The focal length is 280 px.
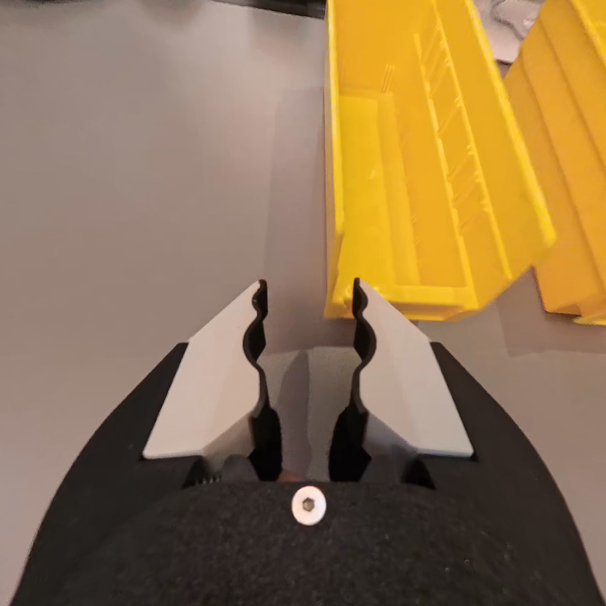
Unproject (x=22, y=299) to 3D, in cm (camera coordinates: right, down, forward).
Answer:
(-19.6, -0.1, 20.3)

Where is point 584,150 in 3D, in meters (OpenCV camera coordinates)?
(0.210, -0.113, 0.203)

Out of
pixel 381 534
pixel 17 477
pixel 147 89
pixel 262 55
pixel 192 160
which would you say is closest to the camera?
pixel 381 534

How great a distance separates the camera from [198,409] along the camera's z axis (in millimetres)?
72

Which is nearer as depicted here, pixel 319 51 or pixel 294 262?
pixel 294 262

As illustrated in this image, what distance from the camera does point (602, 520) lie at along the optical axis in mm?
171

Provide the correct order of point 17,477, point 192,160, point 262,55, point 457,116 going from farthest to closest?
point 262,55 > point 192,160 > point 457,116 > point 17,477

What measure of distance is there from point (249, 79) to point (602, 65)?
0.303 metres

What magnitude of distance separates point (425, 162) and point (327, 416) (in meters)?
0.221

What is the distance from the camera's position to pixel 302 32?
354 mm

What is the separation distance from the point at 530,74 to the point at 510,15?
244 mm

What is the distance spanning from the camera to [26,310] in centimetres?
20.1

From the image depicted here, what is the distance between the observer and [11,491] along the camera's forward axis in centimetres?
16.0

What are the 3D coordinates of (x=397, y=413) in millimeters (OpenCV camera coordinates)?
(24, 28, 69)

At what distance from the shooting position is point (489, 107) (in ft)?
0.568

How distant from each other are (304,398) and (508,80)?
15.24 inches

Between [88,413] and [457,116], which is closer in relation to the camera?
[88,413]

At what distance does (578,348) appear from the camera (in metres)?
0.217

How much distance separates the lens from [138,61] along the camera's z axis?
0.309m

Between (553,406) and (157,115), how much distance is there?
0.425 metres

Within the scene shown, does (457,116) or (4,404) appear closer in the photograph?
(4,404)

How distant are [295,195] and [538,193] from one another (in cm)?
17.8

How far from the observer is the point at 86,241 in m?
0.225
